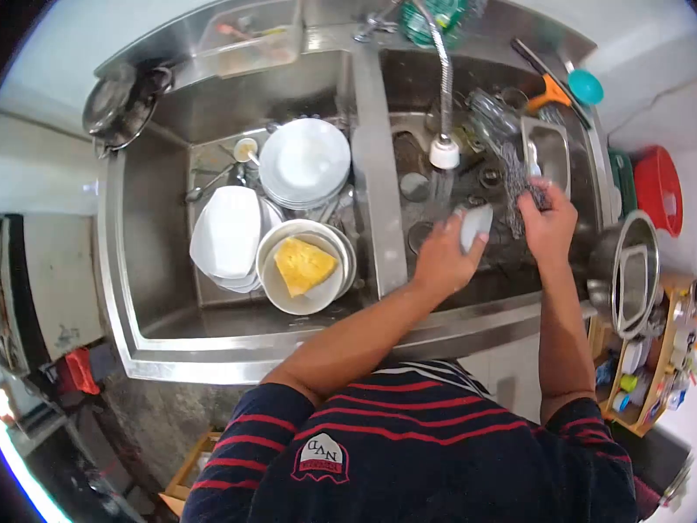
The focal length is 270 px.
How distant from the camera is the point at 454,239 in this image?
38.3 centimetres

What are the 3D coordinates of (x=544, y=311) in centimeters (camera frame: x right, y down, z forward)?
(28.7, 7.3, 31.3)

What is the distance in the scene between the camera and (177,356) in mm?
385

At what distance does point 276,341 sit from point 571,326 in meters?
0.464

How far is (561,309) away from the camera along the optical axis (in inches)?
10.97

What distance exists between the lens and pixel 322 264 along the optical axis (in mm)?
492

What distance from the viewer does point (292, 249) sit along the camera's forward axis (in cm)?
49.3

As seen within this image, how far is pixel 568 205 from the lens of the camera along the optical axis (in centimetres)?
26.0

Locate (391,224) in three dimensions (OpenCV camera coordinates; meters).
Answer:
(0.066, -0.058, 0.408)

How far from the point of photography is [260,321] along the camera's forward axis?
68.7 centimetres

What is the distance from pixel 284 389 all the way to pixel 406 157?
0.590m

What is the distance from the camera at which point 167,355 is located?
1.246ft

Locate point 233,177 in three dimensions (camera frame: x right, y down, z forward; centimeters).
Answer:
(-32.7, -23.6, 68.0)

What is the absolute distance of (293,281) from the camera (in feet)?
1.637
